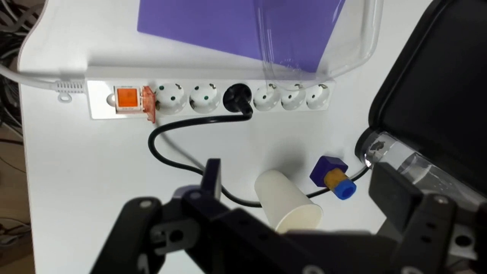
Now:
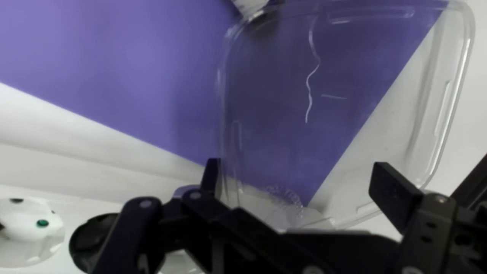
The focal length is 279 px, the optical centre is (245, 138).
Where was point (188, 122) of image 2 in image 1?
[250, 39]
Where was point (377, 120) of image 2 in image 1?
[345, 12]
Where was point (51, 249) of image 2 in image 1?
[215, 105]
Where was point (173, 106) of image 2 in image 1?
[243, 33]
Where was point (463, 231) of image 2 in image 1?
on the gripper
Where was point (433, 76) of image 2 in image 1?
out of view
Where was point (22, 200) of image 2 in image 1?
[198, 88]
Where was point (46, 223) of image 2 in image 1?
[207, 97]
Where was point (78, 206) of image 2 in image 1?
[223, 83]
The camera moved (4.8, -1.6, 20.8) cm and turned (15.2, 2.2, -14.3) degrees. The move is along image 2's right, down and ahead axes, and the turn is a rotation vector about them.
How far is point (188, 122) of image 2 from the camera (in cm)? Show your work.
Match in image 1: (250, 39)
Lens distortion: small
Corrected for the turn = (250, 39) rotated by (-15.2, -2.2, 14.3) degrees = (253, 119)
Disparity in x = 253 − 188 = 65 px
Pixels from centre = 253 − 245 = 8 px
Depth = (focal length × move right − pixels from centre × move ahead) / disparity = (279 × 4.8 − 8 × 20.8) / 65 = (1339.2 − 166.4) / 65 = 1172.8 / 65 = 18.0 cm
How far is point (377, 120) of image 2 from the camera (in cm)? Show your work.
Match in image 1: (345, 12)
Lens distortion: small
Corrected for the turn = (345, 12) rotated by (-15.2, -2.2, 14.3) degrees = (344, 118)
Disparity in x = 344 − 377 = -33 px
Pixels from centre = 344 − 245 = 99 px
Depth = (focal length × move right − pixels from centre × move ahead) / disparity = (279 × 4.8 − 99 × 20.8) / (-33) = (1339.2 − 2059.2) / (-33) = -720 / (-33) = 21.8 cm
